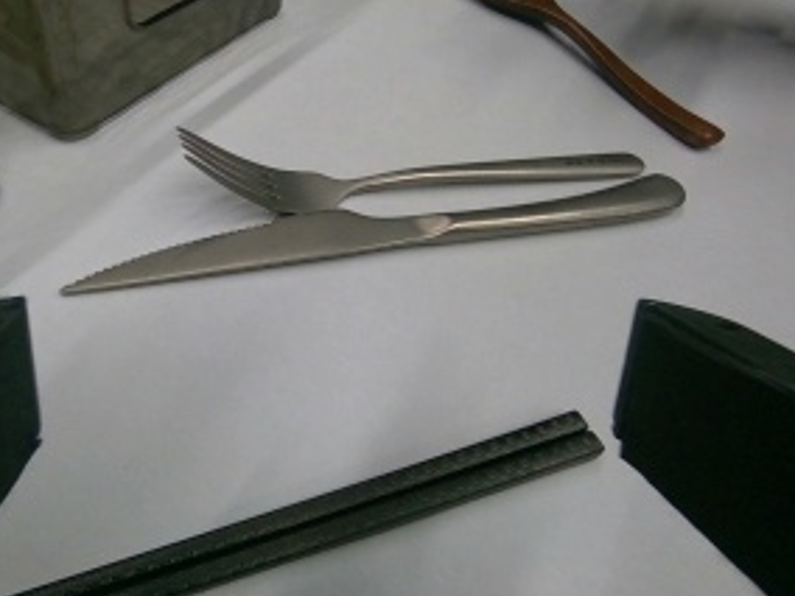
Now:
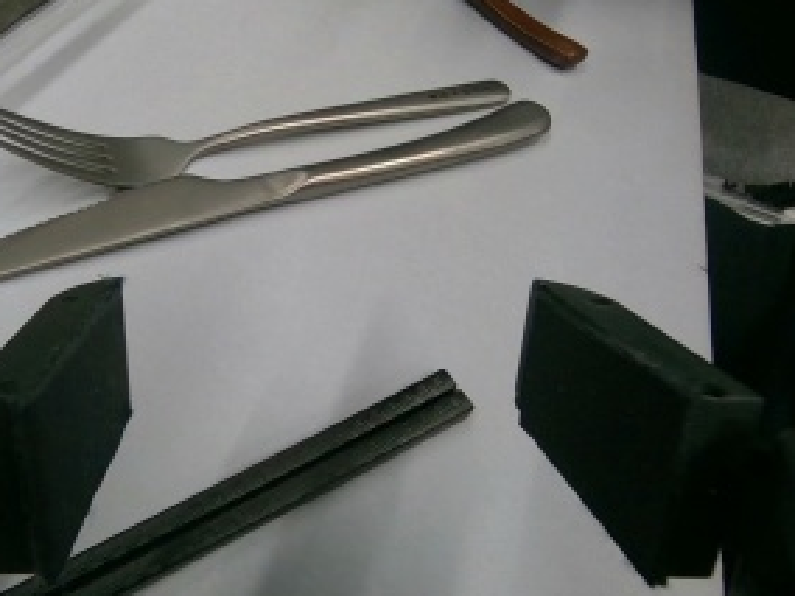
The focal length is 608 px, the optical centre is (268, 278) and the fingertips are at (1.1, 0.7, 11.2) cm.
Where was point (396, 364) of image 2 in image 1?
[527, 401]
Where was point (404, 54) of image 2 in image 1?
[541, 121]
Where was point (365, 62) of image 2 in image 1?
[504, 125]
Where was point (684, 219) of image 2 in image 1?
out of view
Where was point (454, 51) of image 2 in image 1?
[590, 123]
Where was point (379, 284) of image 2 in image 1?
[514, 326]
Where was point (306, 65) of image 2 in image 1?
[450, 123]
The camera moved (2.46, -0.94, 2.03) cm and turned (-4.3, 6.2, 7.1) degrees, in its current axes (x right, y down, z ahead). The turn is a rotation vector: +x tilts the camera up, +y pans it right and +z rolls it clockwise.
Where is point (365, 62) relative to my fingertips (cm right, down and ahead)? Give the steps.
Same point in image 1: (504, 125)
Lens distortion: small
Corrected for the turn = (504, 125) rotated by (4.3, -6.2, -7.1) degrees = (413, 58)
Disparity in x = 413 - 365 = 48 px
Pixels from centre = 413 - 268 = 145 px
Depth = (focal length * move right - pixels from centre * move ahead) / disparity = (608 * 2.46 - 145 * 2.03) / 48 = (1495.68 - 294.35) / 48 = 1201.33 / 48 = 25.0 cm
Right of the camera = (x - centre x) * depth / focal length = (365 - 268) * 25.0 / 608 = 4.0 cm
Down from the camera = (y - centre y) * depth / focal length = (62 - 278) * 25.0 / 608 = -8.9 cm
Offset = (right, down, depth) - fingertips = (4.0, -8.9, 25.0) - (1.1, 0.7, 11.2) = (2.9, -9.6, 13.8) cm
Between the fingers? no
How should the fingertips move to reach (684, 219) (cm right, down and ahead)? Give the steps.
Same point in image 1: out of view, so can't triangulate
Depth by eye ~ 20.8 cm
Right of the camera ~ 14.4 cm
Down from the camera ~ -2.0 cm
Offset = (right, down, depth) - fingertips = (14.4, -2.0, 20.8) - (1.1, 0.7, 11.2) = (13.3, -2.7, 9.6) cm
Between the fingers? no
